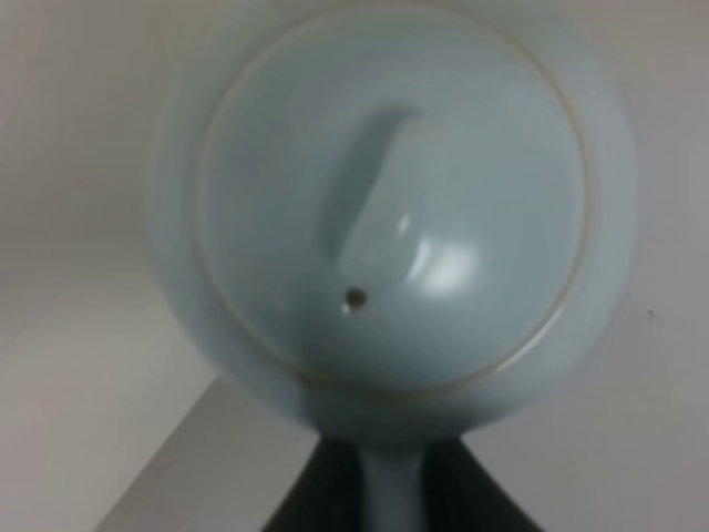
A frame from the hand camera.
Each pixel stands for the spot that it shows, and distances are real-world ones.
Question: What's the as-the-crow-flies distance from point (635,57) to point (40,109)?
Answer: approx. 19.7 centimeters

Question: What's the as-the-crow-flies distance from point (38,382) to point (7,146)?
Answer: approx. 11.1 centimeters

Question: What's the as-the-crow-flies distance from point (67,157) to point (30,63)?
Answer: approx. 3.2 centimeters

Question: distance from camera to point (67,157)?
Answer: approx. 19.2 centimeters

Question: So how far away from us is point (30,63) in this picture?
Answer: approx. 16.6 centimeters

